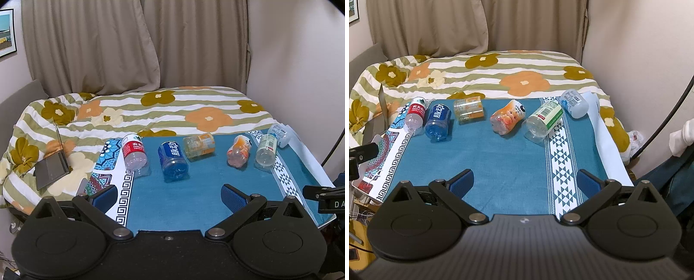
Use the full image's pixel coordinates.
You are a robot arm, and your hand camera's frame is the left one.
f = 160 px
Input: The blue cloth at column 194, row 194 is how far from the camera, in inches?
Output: 14.5
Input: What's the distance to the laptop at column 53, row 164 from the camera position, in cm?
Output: 72.6
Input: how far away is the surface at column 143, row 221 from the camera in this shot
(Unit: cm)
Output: 31.9
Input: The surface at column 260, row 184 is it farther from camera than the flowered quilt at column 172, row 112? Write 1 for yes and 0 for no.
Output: 0
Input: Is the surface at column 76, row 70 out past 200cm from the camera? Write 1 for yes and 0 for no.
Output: 0
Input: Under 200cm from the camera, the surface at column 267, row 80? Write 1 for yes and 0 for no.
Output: 1
